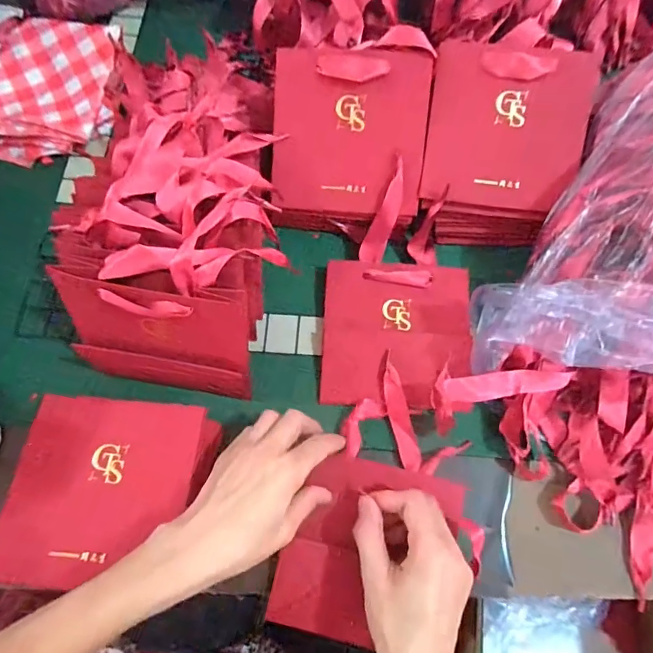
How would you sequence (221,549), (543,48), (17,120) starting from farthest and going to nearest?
(17,120), (543,48), (221,549)

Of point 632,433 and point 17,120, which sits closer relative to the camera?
point 632,433

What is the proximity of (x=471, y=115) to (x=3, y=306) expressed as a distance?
478mm

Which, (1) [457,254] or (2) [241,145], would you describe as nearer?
(2) [241,145]

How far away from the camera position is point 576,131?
40.2cm

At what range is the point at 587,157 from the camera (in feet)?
1.329

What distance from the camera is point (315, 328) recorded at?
440mm

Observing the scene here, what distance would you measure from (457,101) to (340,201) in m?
0.137

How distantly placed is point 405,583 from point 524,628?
1.511ft

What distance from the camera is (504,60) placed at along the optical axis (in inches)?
15.77

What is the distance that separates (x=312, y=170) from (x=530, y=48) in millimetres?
220

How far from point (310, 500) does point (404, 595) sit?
9.2 cm

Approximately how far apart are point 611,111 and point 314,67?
0.278 m

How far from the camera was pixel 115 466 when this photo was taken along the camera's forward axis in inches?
14.10

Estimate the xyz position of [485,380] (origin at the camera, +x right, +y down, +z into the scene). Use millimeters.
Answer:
(128, 43, 359)

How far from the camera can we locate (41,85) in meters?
0.494

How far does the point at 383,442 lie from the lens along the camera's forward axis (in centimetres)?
39.8

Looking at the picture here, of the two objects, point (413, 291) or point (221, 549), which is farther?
point (413, 291)

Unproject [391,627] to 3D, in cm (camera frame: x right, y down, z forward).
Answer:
(4.2, 19.5, 29.1)

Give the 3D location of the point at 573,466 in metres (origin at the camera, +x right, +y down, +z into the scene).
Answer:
(0.216, 0.122, 0.392)

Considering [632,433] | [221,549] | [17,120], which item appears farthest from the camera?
[17,120]

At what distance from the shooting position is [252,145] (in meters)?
0.398

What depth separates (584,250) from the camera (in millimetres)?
369
